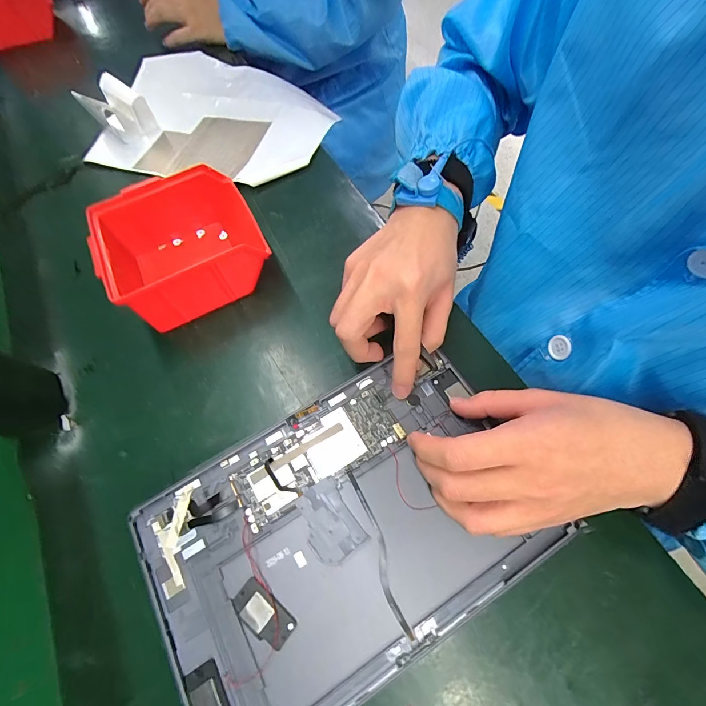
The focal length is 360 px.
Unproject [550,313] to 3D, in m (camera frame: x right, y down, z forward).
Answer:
(0.168, -0.034, 0.303)

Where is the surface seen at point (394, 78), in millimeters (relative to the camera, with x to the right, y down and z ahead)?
(81, -531, 687)

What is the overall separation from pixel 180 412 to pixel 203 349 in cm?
6.1

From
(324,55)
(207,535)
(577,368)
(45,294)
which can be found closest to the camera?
(207,535)

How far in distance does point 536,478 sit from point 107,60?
2.694ft

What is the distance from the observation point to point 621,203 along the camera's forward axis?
0.242 metres

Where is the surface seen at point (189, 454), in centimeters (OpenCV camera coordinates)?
(-13.3, 8.3, 28.8)

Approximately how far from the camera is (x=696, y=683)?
0.713 ft

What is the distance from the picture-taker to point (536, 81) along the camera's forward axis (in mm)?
292

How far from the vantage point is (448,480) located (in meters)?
0.208

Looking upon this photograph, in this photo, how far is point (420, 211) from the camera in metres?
0.268

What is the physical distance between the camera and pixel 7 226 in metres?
0.409

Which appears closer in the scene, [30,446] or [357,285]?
[357,285]

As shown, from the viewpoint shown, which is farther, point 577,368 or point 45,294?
point 45,294

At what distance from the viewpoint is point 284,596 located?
22.5cm

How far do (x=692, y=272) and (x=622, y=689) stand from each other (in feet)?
0.837

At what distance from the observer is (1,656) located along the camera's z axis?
25.3cm

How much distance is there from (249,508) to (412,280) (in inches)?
7.52

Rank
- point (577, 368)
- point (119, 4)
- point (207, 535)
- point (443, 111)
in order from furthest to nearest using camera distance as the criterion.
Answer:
point (119, 4)
point (443, 111)
point (577, 368)
point (207, 535)

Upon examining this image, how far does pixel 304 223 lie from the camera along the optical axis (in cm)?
38.9

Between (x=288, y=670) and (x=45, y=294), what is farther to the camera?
(x=45, y=294)

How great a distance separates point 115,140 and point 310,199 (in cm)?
26.9

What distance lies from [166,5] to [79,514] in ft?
2.207
